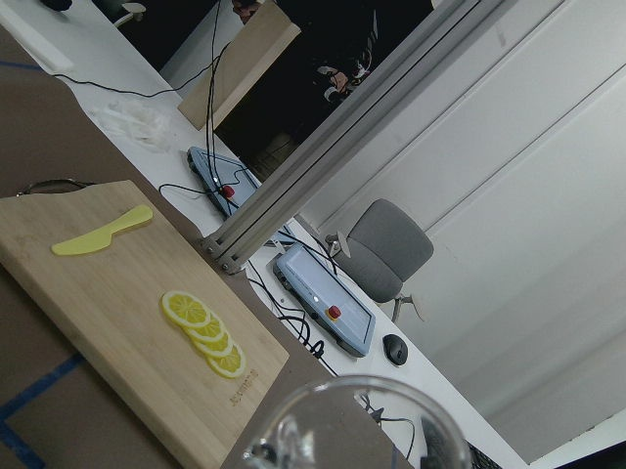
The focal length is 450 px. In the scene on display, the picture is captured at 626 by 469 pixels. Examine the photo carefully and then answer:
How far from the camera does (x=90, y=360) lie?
15.82 inches

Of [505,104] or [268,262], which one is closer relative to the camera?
[268,262]

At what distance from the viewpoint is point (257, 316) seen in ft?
2.120

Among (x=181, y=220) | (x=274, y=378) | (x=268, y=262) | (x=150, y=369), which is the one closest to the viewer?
(x=150, y=369)

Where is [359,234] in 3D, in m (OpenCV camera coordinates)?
(0.216, 0.009, 2.162)

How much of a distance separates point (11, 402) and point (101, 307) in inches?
4.56

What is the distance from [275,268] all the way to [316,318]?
14.5 cm

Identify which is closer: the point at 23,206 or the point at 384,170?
the point at 23,206

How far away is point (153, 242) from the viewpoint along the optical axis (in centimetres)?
56.4

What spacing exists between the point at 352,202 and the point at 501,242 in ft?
2.743

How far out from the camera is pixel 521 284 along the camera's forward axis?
8.163 feet

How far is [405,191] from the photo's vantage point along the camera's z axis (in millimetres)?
2493

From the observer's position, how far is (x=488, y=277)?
251.9 cm

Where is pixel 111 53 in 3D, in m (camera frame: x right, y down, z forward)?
(-0.542, -0.483, 1.210)

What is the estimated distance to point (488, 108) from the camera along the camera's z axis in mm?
2296

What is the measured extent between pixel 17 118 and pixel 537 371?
252.1 centimetres

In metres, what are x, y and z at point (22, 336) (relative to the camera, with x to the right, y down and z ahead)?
(-0.243, 0.087, 0.376)

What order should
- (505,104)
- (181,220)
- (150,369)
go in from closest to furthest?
(150,369), (181,220), (505,104)

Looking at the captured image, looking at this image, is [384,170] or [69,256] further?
[384,170]

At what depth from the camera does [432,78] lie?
1.814ft

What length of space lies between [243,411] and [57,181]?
1.128 ft

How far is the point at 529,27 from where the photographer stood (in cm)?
216.8

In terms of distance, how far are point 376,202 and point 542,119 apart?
3.163 feet
